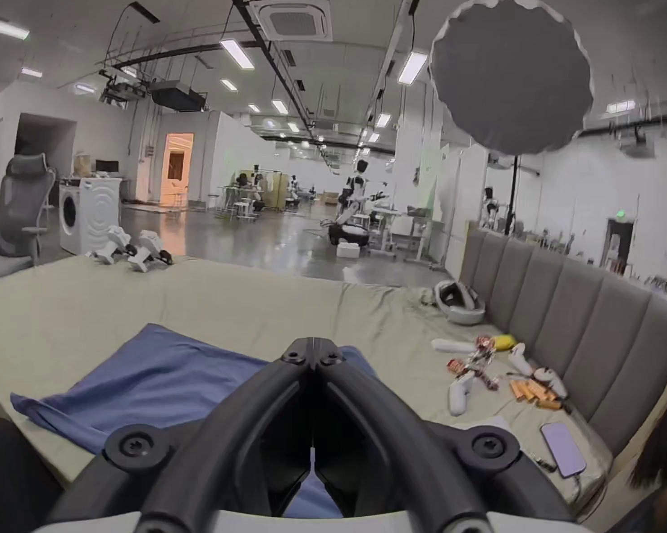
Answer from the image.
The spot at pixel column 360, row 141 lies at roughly 283.6 in from the camera.
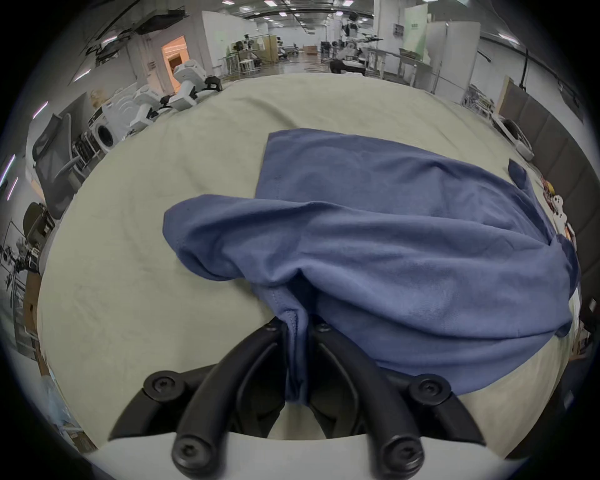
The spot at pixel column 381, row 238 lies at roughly 4.6 in from the camera.
